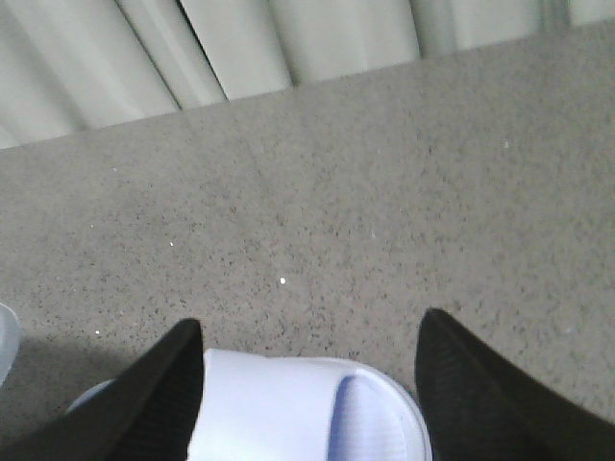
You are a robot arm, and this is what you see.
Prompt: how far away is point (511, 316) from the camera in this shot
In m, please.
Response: 0.303 m.

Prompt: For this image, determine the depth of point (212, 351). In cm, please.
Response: 29.4 cm.

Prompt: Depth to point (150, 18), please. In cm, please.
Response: 59.4 cm.

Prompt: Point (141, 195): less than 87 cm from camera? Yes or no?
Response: Yes.

